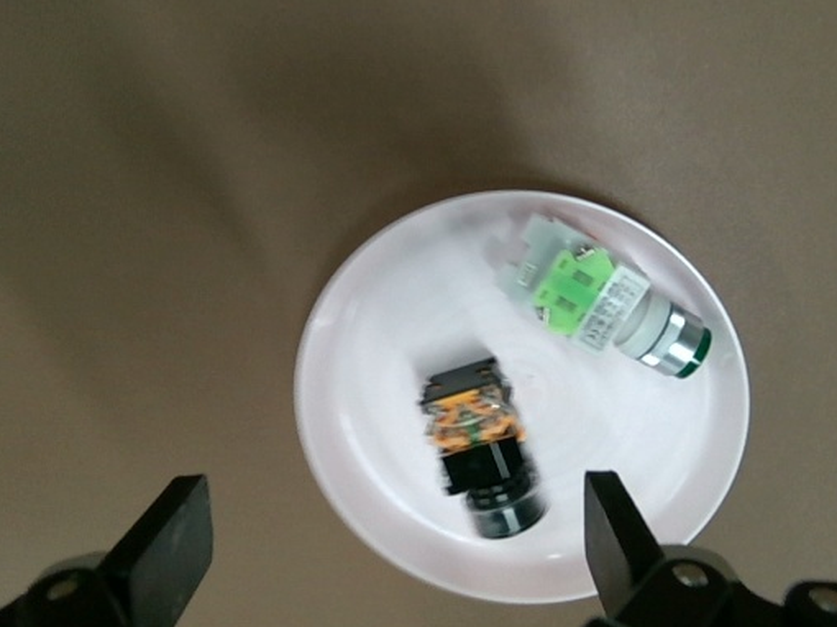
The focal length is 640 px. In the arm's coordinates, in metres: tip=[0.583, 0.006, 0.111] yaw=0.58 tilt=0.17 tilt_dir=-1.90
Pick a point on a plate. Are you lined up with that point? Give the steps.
Plate: pixel (371, 350)
Going straight down, the gripper lands at: (445, 335)
Error right in the picture ≈ -0.032 m
Error up in the picture ≈ -0.007 m
Picture right, in the arm's axes = (cos(yaw), sin(yaw)) = (cos(0.58), sin(0.58)) = (0.836, 0.548)
Picture up, in the arm's axes = (-sin(yaw), cos(yaw)) = (-0.548, 0.836)
Move = error right · picture right + error up · picture up = -0.032 · (0.836, 0.548) + (-0.007) · (-0.548, 0.836) = (-0.023, -0.023) m
Goal = tip + move = (0.583, 0.006) + (-0.023, -0.023) = (0.560, -0.017) m
Length of the move = √((-0.023)² + (-0.023)²) = 0.033 m
Lined up (within 0.02 m)? 0.033 ≥ 0.02, so no
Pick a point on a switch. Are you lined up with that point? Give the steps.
Switch: pixel (480, 443)
Going straight down, the gripper lands at: (445, 335)
Error right in the picture ≈ 0.016 m
Error up in the picture ≈ -0.037 m
Picture right, in the arm's axes = (cos(yaw), sin(yaw)) = (cos(0.58), sin(0.58)) = (0.836, 0.548)
Picture up, in the arm's axes = (-sin(yaw), cos(yaw)) = (-0.548, 0.836)
Move = error right · picture right + error up · picture up = 0.016 · (0.836, 0.548) + (-0.037) · (-0.548, 0.836) = (0.034, -0.022) m
Goal = tip + move = (0.583, 0.006) + (0.034, -0.022) = (0.617, -0.016) m
Length of the move = √(0.034² + (-0.022)²) = 0.040 m
Lined up (within 0.02 m)? 0.040 ≥ 0.02, so no
